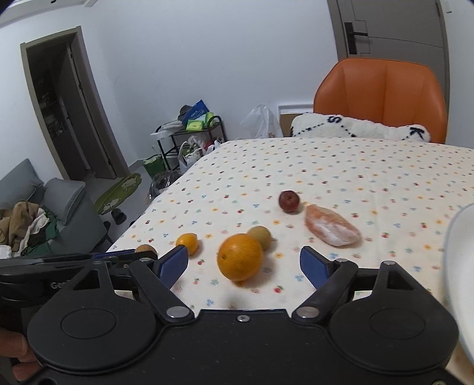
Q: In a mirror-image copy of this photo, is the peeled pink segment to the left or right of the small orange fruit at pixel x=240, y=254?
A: left
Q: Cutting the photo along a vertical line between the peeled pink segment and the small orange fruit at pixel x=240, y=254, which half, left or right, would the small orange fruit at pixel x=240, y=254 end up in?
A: left
